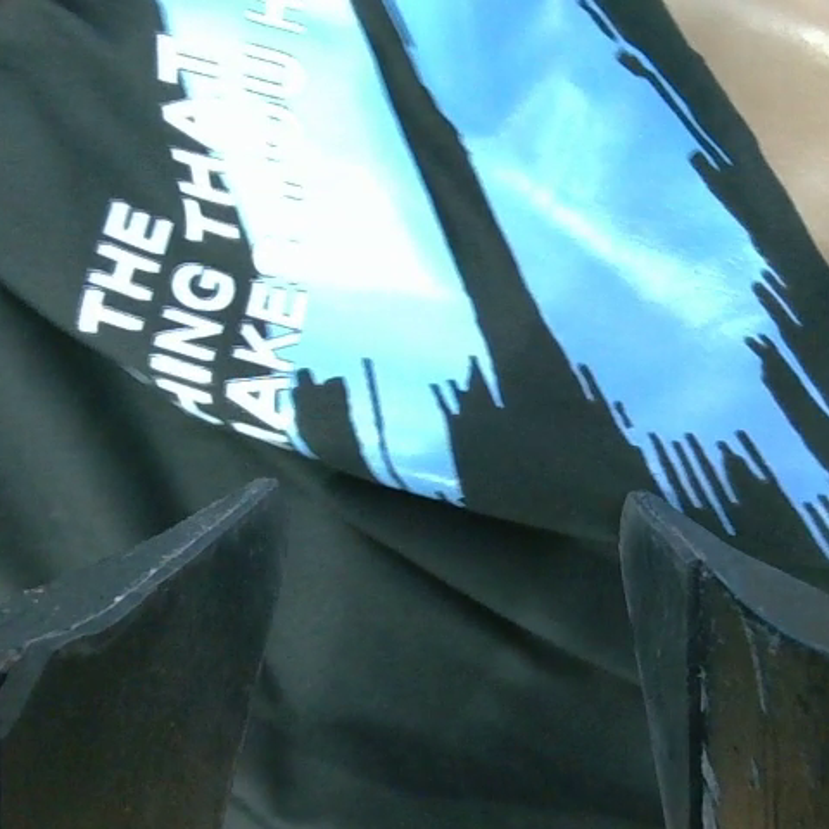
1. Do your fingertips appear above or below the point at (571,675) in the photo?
above
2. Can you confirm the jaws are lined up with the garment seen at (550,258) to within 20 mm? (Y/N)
N
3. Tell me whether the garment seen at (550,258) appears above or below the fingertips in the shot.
above
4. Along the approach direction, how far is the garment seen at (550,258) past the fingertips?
4.3 cm
